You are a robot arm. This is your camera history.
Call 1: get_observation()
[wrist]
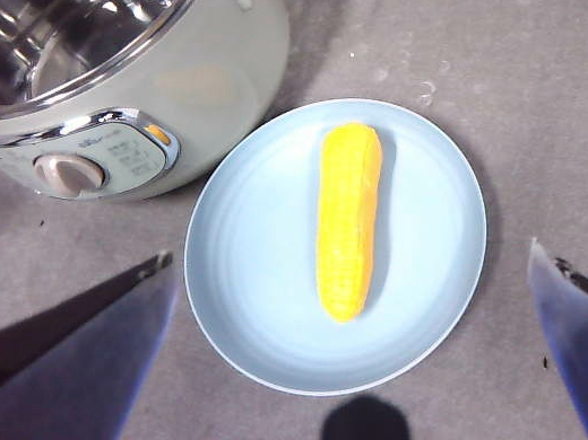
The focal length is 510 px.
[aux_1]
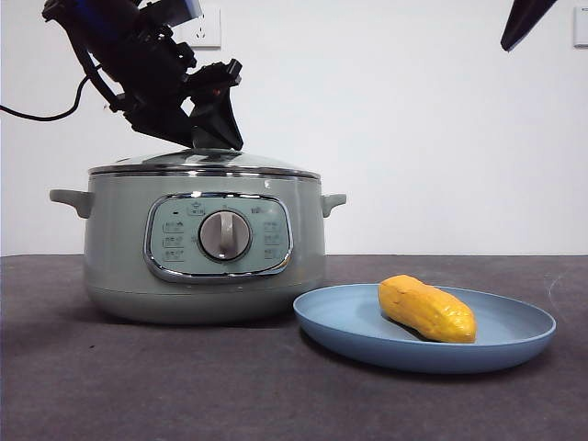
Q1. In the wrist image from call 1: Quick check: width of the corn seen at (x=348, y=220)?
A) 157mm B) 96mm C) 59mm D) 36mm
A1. D

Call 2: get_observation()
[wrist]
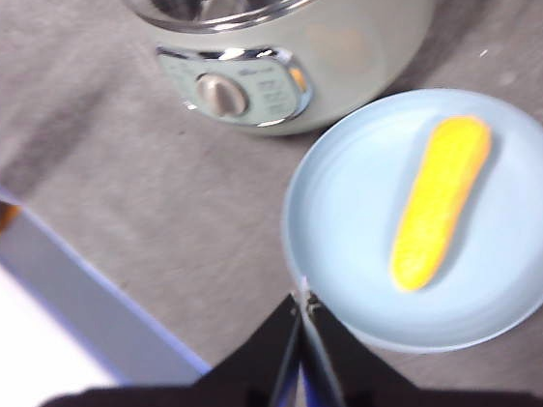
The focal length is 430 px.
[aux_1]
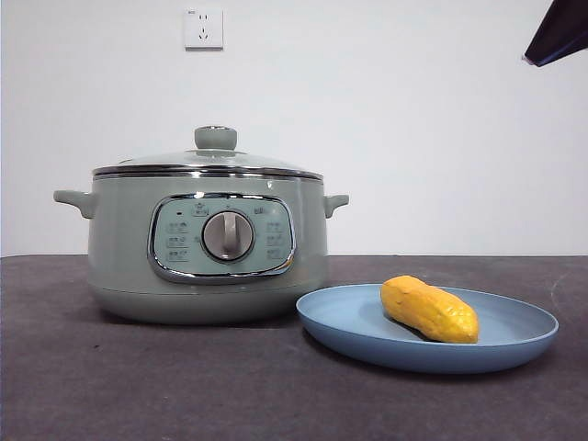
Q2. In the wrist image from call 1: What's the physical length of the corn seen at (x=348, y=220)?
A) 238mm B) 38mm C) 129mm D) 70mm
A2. C

